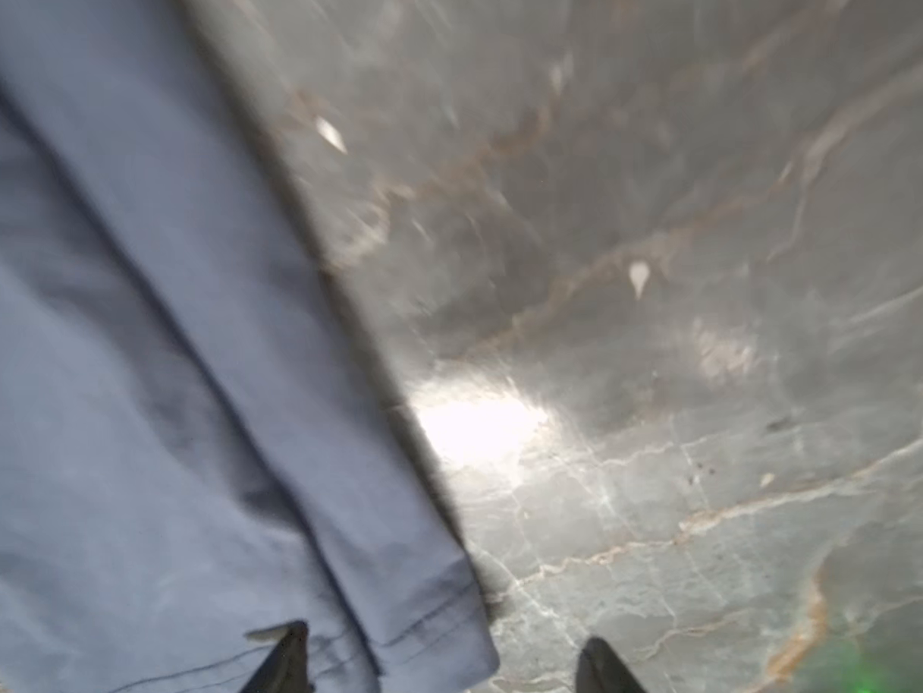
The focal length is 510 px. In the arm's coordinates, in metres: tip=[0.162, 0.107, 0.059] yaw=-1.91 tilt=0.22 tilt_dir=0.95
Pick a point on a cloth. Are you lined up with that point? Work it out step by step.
Cloth: at (73, 394)
Where the gripper would land: (483, 472)
Offset right in the picture ≈ -0.113 m
Offset up in the picture ≈ 0.020 m
Picture right, in the arm's axes = (cos(yaw), sin(yaw)) = (cos(-1.91), sin(-1.91)) = (-0.333, -0.943)
Picture up, in the arm's axes = (-sin(yaw), cos(yaw)) = (0.943, -0.333)
Move = offset right × picture right + offset up × picture up = -0.113 × (-0.333, -0.943) + 0.020 × (0.943, -0.333) = (0.056, 0.100) m
Goal = tip + move = (0.162, 0.107) + (0.056, 0.100) = (0.218, 0.207) m
Length of the move = √(0.056² + 0.100²) = 0.115 m
Lined up (within 0.02 m)? 0.115 ≥ 0.02, so no
